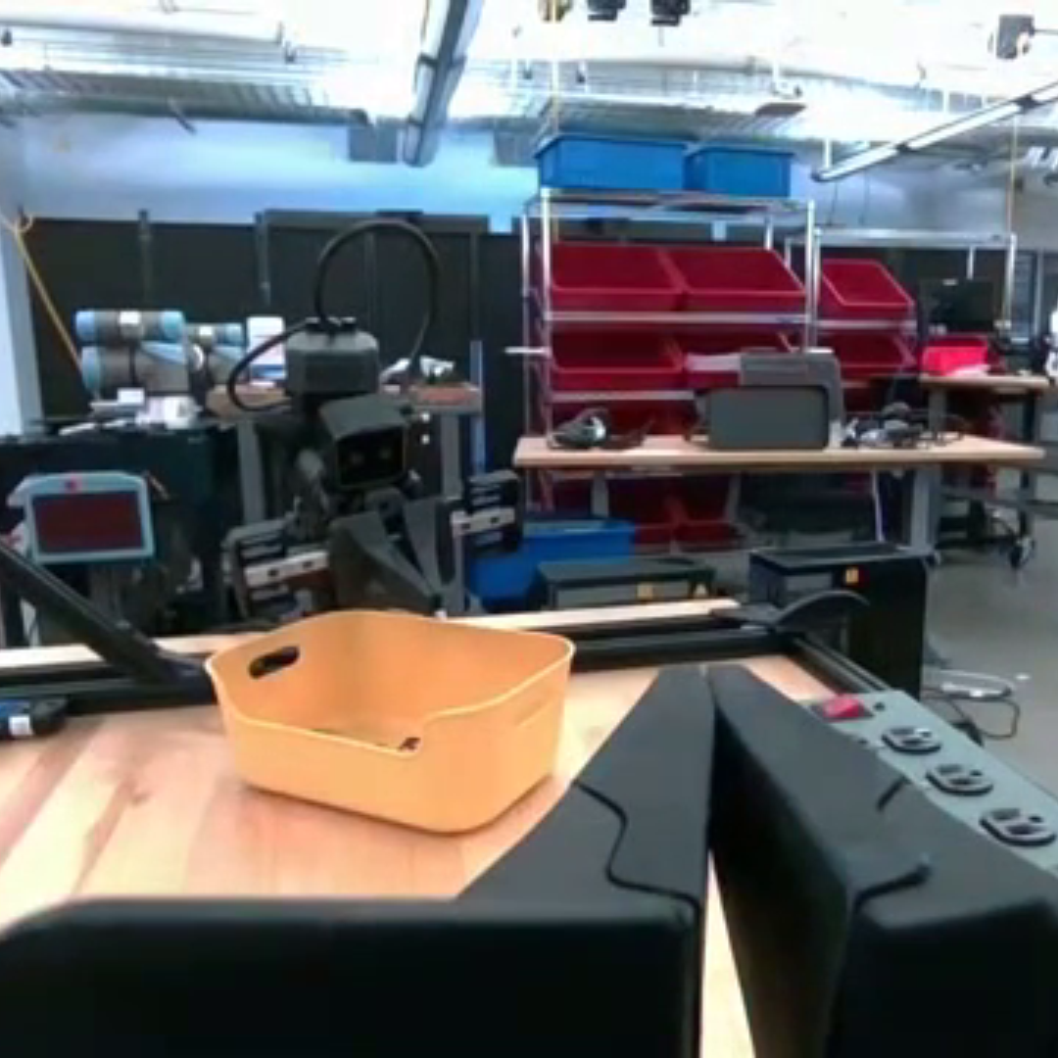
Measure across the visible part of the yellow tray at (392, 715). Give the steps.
Actual size: about 21.2 cm
Opposite edges: (217, 690), (556, 744)
Size in pixels = sqrt((556 - 217)^2 + (744 - 690)^2) = 343 px
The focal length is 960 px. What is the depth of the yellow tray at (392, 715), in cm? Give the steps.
Distance = focal length * actual size / size in pixels = 960 * 21.2 / 343 = 59.3 cm
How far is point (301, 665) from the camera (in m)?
0.621
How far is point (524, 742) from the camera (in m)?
0.540
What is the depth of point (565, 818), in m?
0.069
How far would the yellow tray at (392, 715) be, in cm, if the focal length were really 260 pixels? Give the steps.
Distance = focal length * actual size / size in pixels = 260 * 21.2 / 343 = 16.1 cm
